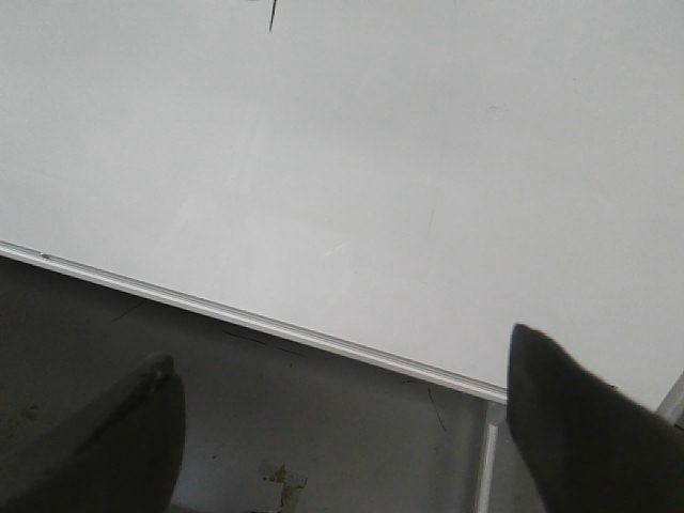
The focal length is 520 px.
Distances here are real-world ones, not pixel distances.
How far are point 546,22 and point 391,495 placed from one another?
1.012 m

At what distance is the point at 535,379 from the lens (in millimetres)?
100

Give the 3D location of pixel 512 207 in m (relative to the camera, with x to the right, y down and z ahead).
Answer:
(0.134, -0.028, 0.407)

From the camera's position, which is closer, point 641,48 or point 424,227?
point 641,48

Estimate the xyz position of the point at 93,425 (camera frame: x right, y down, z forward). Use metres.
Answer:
(-0.038, 0.028, 0.082)

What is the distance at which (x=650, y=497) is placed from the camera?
66 millimetres

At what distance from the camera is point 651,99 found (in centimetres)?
35.0

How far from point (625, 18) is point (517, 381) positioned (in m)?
0.312

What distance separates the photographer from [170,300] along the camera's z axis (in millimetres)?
515

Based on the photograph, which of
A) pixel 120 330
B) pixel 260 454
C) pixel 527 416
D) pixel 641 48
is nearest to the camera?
pixel 527 416

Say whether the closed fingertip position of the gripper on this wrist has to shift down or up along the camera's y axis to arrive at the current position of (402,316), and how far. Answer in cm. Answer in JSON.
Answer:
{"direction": "down", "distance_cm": 3.4}

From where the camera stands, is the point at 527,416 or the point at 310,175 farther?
the point at 310,175

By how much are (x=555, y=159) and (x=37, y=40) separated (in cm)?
40.8

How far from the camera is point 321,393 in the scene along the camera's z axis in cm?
118.9

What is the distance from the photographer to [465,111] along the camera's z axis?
1.245 feet

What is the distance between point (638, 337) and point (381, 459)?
81.4 cm

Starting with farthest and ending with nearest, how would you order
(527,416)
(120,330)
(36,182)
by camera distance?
(120,330)
(36,182)
(527,416)

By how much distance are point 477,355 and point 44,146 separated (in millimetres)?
426

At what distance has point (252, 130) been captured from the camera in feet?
1.381

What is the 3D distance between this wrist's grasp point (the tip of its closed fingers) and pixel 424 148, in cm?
30.8

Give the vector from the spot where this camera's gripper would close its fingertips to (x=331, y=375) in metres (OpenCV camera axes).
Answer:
(-0.019, 0.270, 1.094)

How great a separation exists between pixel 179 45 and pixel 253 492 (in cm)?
95.0

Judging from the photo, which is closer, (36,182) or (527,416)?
(527,416)

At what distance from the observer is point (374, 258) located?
0.454m

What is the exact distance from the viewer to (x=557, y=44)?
346 mm

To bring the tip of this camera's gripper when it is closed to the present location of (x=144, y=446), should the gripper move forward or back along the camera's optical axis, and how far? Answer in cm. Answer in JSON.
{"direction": "back", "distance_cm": 2.3}

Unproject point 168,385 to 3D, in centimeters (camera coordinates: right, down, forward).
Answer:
(-3.3, 2.8, 10.3)
